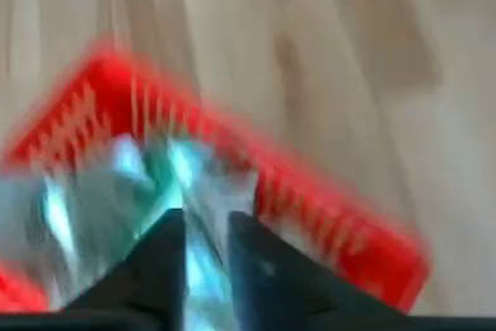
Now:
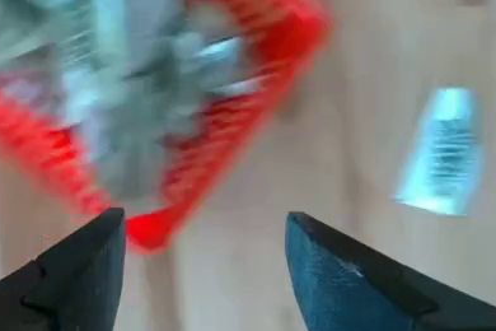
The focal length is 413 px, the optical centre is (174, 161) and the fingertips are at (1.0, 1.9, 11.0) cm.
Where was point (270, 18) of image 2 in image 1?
[354, 248]
